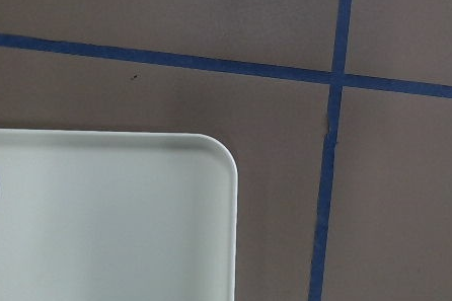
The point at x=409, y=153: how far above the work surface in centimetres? 0.0 cm
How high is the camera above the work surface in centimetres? 36.4 cm
